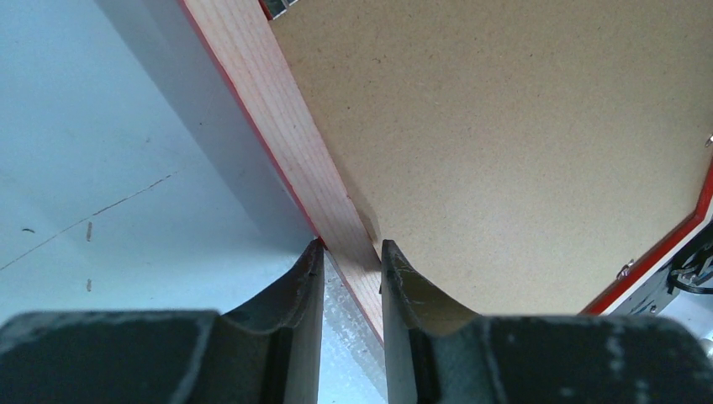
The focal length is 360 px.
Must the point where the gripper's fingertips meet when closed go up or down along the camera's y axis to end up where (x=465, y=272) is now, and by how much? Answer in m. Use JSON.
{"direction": "down", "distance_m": 0.021}

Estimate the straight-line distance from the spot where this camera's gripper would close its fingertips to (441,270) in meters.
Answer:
0.07

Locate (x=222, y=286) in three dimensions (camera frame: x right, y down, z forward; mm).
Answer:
(-52, 32, 137)

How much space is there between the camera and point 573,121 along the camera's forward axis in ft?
0.65

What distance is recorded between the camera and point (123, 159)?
10.4 centimetres

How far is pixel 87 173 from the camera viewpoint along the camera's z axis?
101 millimetres

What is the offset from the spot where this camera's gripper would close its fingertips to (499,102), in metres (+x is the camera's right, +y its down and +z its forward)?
(0.066, -0.065, 0.016)

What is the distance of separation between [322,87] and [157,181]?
60mm

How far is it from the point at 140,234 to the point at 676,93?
0.32 metres

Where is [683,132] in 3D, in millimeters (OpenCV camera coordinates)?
(244, -52, 269)

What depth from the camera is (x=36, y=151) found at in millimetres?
93

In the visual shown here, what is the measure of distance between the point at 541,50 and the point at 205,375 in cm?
18.4

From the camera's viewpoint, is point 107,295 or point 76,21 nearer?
point 76,21

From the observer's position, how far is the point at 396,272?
0.11m

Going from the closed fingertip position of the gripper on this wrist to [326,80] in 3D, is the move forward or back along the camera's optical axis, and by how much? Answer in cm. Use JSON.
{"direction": "back", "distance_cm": 2.9}

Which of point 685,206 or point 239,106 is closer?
point 239,106

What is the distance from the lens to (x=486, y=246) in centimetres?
20.6

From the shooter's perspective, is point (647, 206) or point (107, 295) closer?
point (107, 295)

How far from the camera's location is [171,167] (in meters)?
0.11

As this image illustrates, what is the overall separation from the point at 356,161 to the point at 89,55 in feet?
0.28

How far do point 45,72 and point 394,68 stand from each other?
0.10m

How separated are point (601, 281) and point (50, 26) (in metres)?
0.38

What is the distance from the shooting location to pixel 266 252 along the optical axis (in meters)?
0.14

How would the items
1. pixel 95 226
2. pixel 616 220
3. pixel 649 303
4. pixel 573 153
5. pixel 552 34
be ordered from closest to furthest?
pixel 95 226 → pixel 552 34 → pixel 573 153 → pixel 616 220 → pixel 649 303

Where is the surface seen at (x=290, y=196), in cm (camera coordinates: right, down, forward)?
(-2.5, -0.2, 13.4)

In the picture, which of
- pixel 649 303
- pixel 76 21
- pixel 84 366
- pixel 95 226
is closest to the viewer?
pixel 84 366

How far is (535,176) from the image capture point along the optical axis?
20.1cm
